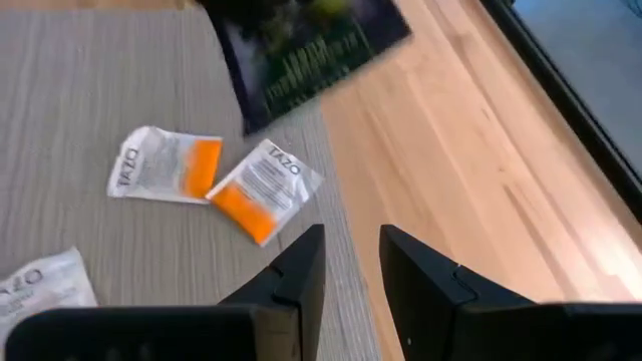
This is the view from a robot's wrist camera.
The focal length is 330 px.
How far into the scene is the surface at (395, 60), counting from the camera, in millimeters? about 391 mm
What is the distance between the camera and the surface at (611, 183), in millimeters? about 369 mm
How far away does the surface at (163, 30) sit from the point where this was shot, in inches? about 13.5 in
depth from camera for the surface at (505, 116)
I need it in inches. about 15.1 in
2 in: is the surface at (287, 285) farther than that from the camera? yes
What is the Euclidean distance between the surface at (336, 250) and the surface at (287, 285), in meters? about 0.217 m
